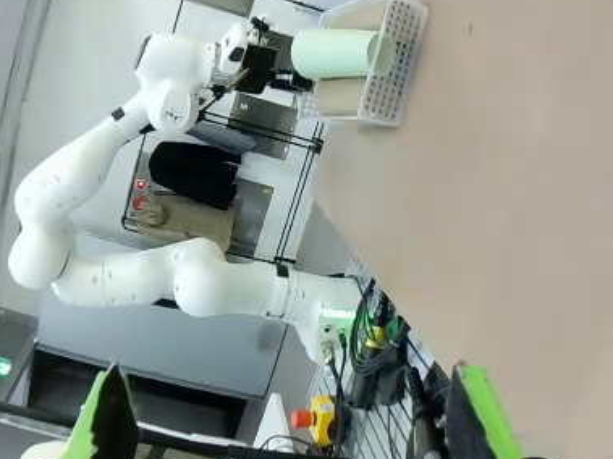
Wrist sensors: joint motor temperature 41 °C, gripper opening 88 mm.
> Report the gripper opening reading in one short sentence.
The gripper opening reads 88 mm.
> Find out if the basket at (x=393, y=55) is farther than 60 centimeters from the camera
yes
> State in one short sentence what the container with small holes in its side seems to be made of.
It seems to be made of plastic.
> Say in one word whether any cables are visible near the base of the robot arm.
Yes
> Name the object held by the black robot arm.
The robot arm is white, not black; it's at a pale green cylinder.
